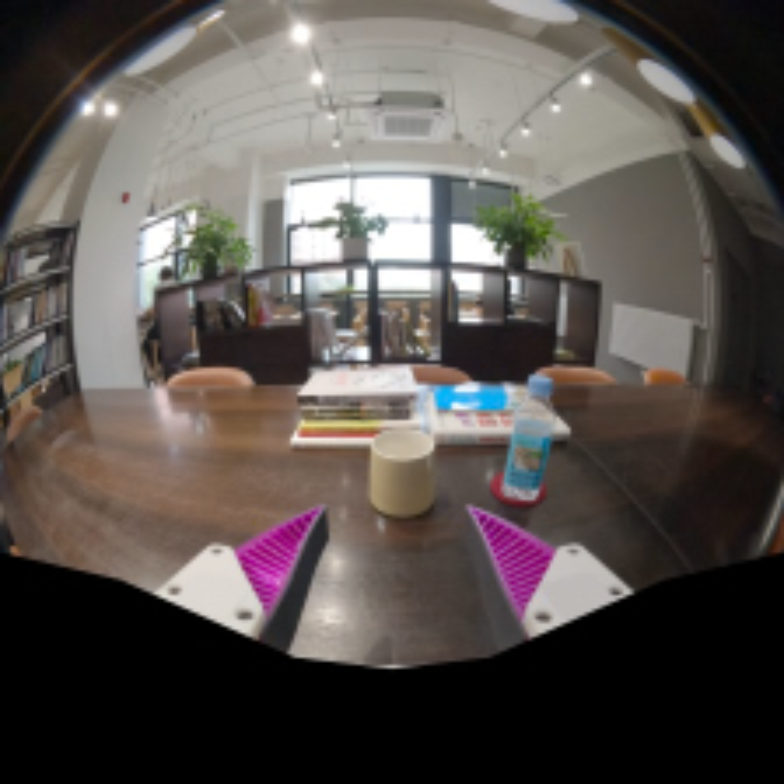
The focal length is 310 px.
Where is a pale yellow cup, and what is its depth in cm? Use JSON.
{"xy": [400, 460], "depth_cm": 34.6}
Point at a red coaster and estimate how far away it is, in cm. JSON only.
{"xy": [495, 484], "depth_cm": 42.4}
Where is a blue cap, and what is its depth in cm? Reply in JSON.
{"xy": [537, 386], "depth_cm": 34.3}
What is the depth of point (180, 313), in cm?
183.7
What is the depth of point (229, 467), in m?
0.470
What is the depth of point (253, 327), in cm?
160.6
